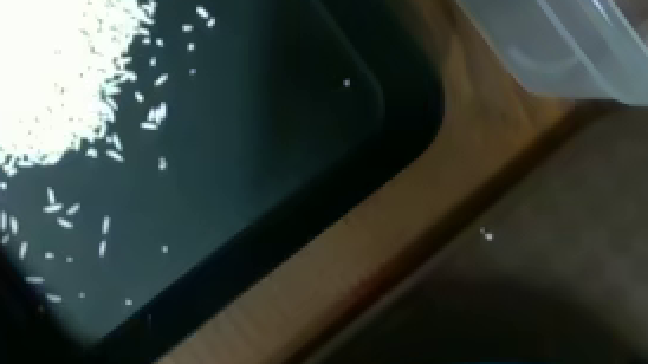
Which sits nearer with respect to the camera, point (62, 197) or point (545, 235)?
point (62, 197)

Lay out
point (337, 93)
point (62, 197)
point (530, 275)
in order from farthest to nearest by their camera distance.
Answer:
point (530, 275), point (337, 93), point (62, 197)

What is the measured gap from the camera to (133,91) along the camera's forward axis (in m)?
0.29

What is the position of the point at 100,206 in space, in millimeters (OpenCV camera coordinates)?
(-86, 9, 289)

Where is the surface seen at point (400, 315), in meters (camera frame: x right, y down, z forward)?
(0.030, 0.054, 0.325)

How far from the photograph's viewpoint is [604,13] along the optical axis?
0.763ft

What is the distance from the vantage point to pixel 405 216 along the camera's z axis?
323 mm

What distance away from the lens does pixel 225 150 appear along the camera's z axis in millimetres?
301

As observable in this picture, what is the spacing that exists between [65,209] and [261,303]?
86 millimetres

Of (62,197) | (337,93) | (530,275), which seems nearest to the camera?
(62,197)

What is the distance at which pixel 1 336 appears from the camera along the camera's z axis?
27.7 cm

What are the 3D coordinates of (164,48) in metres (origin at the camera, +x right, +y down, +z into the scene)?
(-0.063, -0.052, 0.292)

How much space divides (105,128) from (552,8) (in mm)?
165

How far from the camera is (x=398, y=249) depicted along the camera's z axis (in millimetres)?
323

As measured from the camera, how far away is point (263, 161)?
30.5 centimetres

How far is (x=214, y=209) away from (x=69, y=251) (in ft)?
0.19

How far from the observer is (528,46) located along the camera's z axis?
29.1 cm

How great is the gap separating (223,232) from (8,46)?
109 mm

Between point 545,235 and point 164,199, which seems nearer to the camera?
point 164,199

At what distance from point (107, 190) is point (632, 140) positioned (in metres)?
0.22

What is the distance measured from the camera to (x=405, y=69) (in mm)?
312

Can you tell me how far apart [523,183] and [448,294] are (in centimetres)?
5.6
